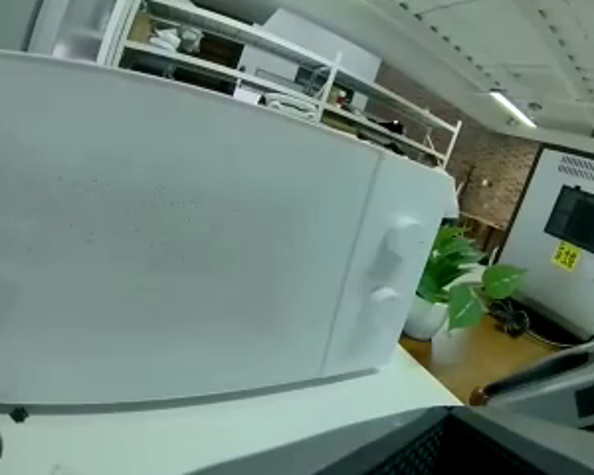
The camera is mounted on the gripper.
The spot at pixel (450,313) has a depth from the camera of 331 mm.
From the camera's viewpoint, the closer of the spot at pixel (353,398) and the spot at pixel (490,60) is the spot at pixel (353,398).
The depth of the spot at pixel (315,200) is 241 mm.
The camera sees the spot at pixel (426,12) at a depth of 2871 mm.
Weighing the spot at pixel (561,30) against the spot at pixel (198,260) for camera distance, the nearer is the spot at pixel (198,260).
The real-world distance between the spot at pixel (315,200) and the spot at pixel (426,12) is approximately 3908 mm.
